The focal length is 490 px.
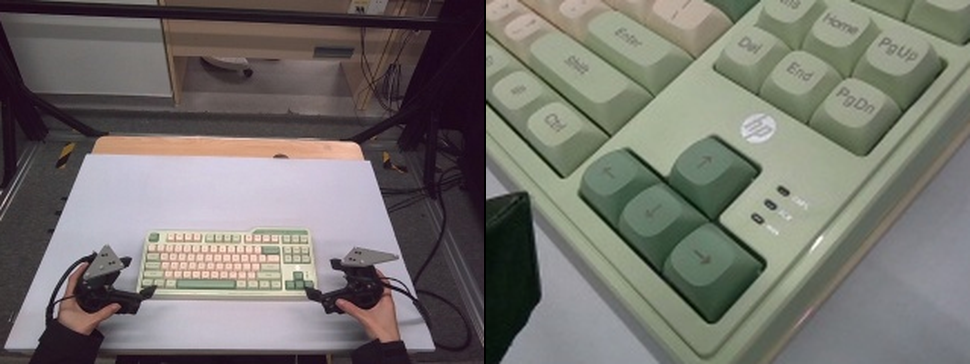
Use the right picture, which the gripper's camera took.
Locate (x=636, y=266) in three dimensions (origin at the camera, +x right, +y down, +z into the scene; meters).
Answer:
(-0.023, 0.021, 0.122)

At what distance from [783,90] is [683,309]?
0.065 metres

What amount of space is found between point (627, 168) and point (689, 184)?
0.019m

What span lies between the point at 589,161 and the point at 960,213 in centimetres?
10.9

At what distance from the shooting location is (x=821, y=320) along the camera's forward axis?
0.131 metres

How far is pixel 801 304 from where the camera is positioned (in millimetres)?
121

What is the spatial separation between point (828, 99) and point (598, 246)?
0.237 feet

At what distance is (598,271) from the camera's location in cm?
12.7

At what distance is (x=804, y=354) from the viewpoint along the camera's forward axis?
12.7 cm

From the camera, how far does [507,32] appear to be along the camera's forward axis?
0.575ft

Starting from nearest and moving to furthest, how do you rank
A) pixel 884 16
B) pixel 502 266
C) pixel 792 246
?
pixel 502 266 → pixel 792 246 → pixel 884 16

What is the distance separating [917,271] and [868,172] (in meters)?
0.033

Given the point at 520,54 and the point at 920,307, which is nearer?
the point at 920,307

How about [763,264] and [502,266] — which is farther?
[763,264]

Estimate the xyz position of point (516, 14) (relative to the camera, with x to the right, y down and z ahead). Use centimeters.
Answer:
(-8.0, -6.3, 18.1)

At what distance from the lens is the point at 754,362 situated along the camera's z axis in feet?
0.382

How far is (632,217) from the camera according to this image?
0.404ft

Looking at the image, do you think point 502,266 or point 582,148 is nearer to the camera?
point 502,266

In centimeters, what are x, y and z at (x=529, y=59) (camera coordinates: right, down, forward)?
(-7.0, -4.3, 16.8)

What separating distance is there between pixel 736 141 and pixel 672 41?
4.8cm

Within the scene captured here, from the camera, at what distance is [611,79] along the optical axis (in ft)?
0.498

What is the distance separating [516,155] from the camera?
149 millimetres

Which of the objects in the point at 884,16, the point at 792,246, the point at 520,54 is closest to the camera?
the point at 792,246
